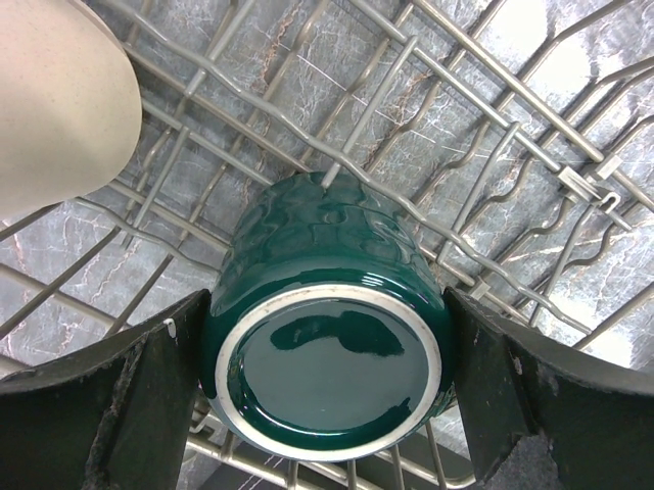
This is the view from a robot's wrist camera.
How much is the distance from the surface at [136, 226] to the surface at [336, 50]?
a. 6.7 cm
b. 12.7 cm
b.

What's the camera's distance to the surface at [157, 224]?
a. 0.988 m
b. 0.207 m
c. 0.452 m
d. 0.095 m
b.

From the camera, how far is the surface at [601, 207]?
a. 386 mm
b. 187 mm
b.

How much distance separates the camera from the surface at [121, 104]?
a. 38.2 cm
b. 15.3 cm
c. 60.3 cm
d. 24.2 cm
b.

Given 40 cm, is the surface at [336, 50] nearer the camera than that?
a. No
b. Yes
b.

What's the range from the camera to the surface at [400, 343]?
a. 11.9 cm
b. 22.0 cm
a.

